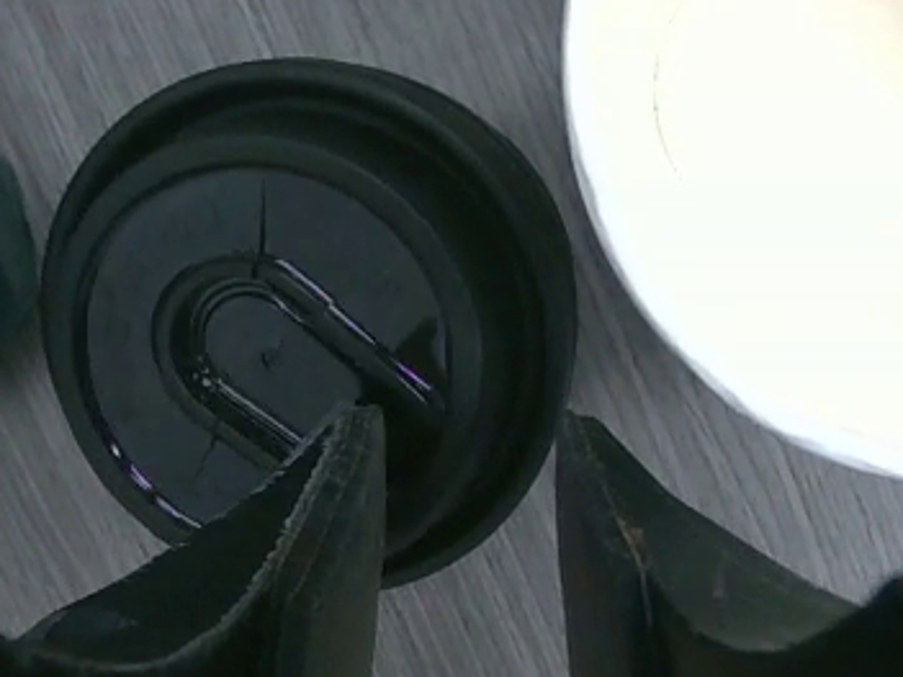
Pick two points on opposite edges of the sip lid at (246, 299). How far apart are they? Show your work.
True span ~ 8.1 cm
Opposite edges: (48, 260), (573, 364)
Span in the image = sqrt((573 - 48)**2 + (364 - 260)**2) = 535 px
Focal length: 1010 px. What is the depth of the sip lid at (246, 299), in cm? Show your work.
Depth = focal length * true span / span in the image = 1010 * 8.1 / 535 = 15.3 cm
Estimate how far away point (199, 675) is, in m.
0.05
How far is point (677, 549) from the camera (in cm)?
9.1
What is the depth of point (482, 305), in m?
0.14
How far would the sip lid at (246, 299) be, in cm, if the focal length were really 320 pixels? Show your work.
Depth = focal length * true span / span in the image = 320 * 8.1 / 535 = 4.8 cm
